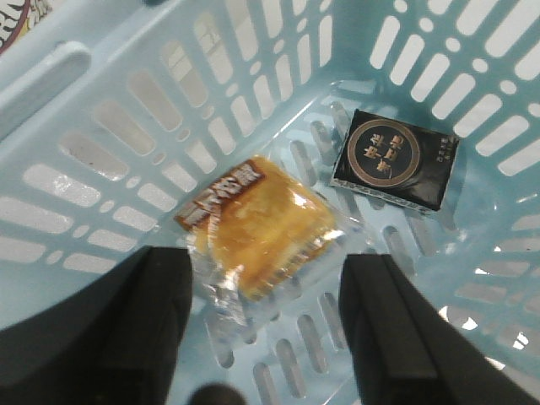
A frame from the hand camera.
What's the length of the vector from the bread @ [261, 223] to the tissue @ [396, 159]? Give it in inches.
Somewhere around 4.0 in.
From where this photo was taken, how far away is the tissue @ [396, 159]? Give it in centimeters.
About 28.0 cm from the camera.
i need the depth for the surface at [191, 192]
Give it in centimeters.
Somewhere near 30.5 cm.
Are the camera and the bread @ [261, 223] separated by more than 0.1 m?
Yes
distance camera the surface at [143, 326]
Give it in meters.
Maybe 0.083 m.
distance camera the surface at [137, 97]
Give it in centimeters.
Its depth is about 18.6 cm.
